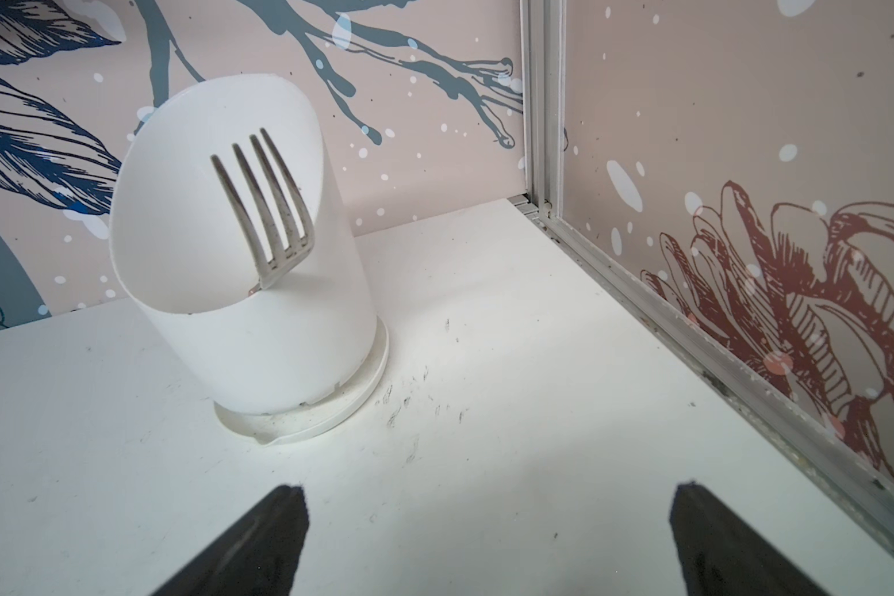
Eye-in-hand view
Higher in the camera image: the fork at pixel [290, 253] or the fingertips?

the fork at pixel [290, 253]

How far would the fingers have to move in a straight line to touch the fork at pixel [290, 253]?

0.118 m

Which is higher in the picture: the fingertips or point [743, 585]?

the fingertips

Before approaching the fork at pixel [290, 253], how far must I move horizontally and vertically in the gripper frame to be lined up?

0.080 m to the left, 0.028 m up

